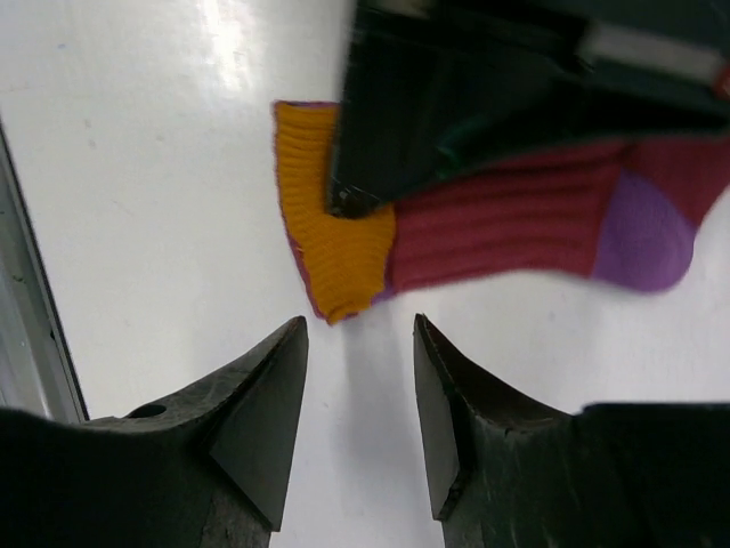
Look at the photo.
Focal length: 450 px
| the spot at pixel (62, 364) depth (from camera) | 20.2cm. |
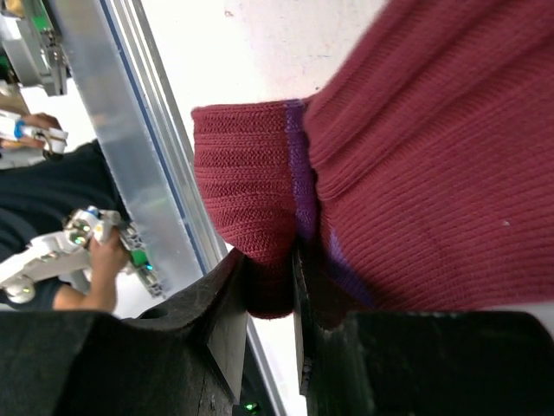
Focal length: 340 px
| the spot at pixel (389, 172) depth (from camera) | 9.4cm. |
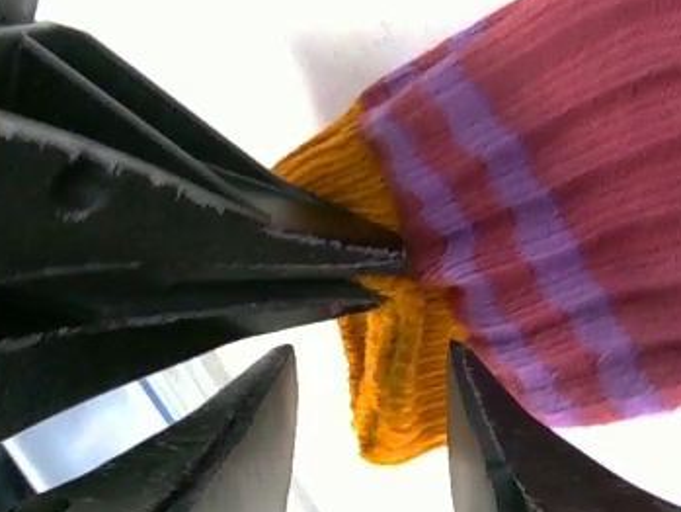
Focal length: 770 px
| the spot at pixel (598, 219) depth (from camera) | 12.7cm. |
